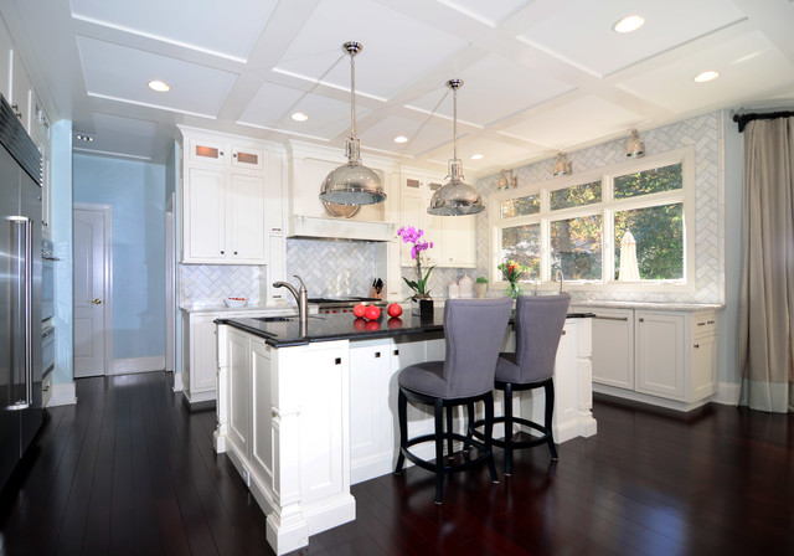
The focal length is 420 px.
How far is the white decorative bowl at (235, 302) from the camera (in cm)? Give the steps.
Edges: (224, 302), (247, 302)
Real size ≈ 25.6 cm
Apparent size = 247 - 224 = 23 px
Depth = focal length * real size / apparent size = 420 * 25.6 / 23 = 467.5 cm
